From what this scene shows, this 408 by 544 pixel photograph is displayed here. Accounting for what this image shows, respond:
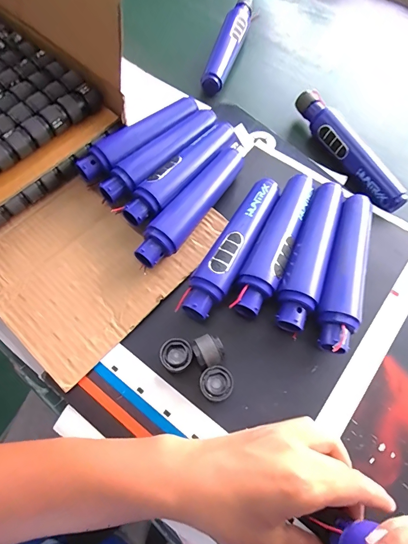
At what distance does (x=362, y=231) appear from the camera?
34.9cm

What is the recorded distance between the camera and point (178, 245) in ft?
1.166

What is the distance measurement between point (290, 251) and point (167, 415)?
0.198 m

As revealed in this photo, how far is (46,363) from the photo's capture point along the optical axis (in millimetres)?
318

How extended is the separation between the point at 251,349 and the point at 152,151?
25.1 cm

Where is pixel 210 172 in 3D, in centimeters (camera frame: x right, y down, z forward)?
(0.7, -11.4, 38.5)

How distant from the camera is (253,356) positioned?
33.8 centimetres

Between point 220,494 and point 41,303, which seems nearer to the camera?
point 220,494

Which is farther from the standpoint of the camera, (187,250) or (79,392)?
(187,250)

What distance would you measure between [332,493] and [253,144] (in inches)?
14.81

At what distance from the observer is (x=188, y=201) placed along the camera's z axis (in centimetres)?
36.5

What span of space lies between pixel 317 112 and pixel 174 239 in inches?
10.14

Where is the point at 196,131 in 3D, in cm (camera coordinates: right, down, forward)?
(-0.9, -17.5, 41.9)

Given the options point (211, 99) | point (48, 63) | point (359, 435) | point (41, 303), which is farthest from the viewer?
point (211, 99)

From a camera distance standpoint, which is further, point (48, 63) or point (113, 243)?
point (48, 63)

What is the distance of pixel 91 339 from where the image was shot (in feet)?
1.069

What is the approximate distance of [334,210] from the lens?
36.3 centimetres

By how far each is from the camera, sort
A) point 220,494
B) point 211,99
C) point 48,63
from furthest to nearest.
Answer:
point 211,99
point 48,63
point 220,494

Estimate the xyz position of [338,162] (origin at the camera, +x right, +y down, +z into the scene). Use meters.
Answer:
(0.167, -0.136, 0.419)

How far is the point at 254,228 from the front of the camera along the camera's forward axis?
357 millimetres

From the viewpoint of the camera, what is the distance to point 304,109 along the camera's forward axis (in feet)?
1.468

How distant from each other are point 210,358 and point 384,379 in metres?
0.168

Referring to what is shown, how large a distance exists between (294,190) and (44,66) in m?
0.347
